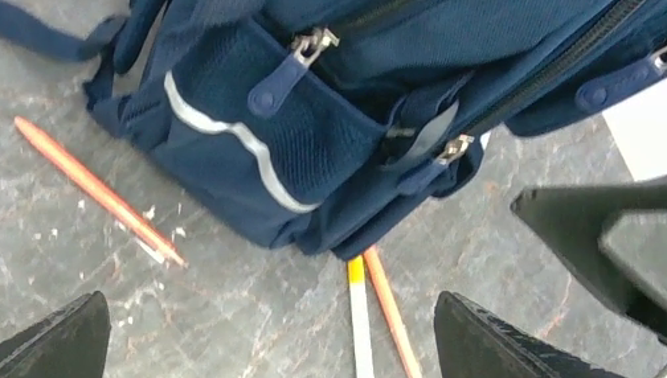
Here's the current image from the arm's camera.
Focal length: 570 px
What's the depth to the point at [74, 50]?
About 39.2 centimetres
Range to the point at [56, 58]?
About 39.0 centimetres
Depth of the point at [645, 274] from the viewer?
About 19.9 centimetres
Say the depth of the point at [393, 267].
About 49.6 centimetres
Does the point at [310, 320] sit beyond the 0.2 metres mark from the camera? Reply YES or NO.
YES
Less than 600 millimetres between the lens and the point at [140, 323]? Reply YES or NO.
YES
